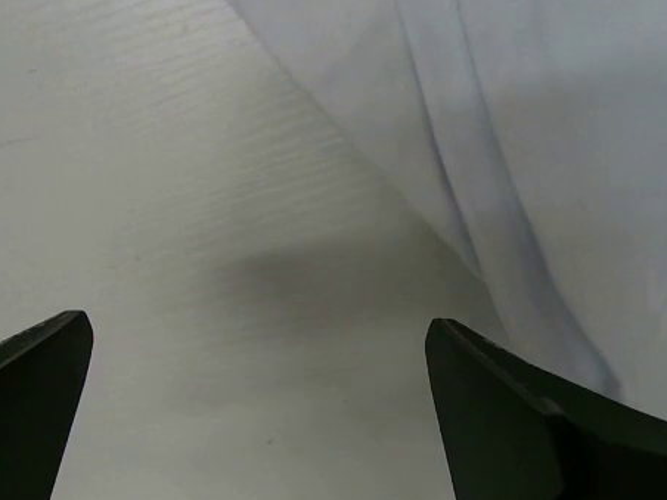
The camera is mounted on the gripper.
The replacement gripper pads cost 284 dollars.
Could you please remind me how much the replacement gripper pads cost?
The replacement gripper pads cost 284 dollars.
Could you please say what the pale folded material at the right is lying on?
A pale, faintly textured surface.
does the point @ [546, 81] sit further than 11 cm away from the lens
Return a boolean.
true
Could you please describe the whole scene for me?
The camera looks down at a pale, faintly textured surface with a soft shadow across it. A white or pale bluish cloth with a few folds covers the upper right, and two dark gripper fingers reach in from the bottom corners.
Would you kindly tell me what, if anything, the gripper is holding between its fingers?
Nothing; the gap is empty.
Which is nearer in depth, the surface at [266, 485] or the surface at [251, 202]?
surface at [251, 202]
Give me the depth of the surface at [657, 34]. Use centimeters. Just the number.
18.9
